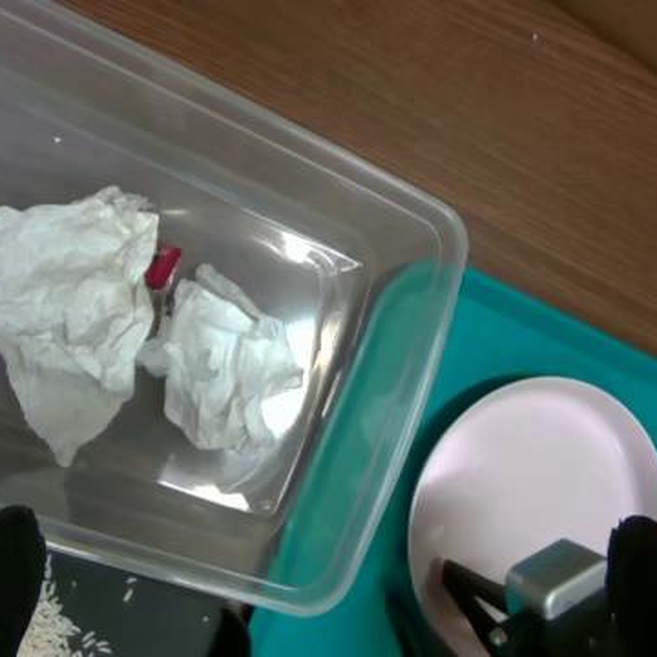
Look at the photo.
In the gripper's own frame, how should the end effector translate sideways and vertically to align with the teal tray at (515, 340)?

12.3 centimeters to the right, 10.6 centimeters down

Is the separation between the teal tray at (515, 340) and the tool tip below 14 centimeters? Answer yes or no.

no

